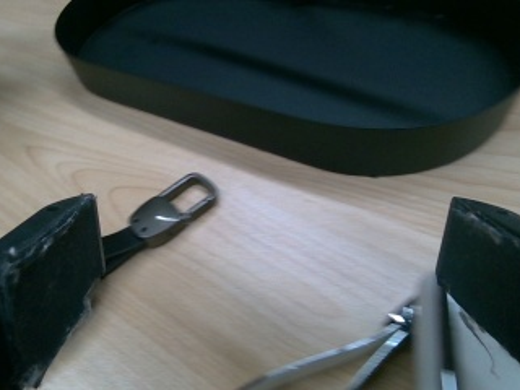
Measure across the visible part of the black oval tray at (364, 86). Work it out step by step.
Physical span ≈ 24.4 cm
Edges: (88, 87), (519, 87)
Span in pixels = 519 - 88 = 431 px
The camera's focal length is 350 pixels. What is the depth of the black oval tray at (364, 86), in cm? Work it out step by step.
Distance from the camera = focal length * physical span / span in pixels = 350 * 24.4 / 431 = 19.8 cm
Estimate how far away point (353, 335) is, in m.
0.123
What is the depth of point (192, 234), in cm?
15.8
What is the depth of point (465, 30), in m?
0.212
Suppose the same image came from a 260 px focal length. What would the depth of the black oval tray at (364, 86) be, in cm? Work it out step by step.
Distance from the camera = focal length * physical span / span in pixels = 260 * 24.4 / 431 = 14.7 cm
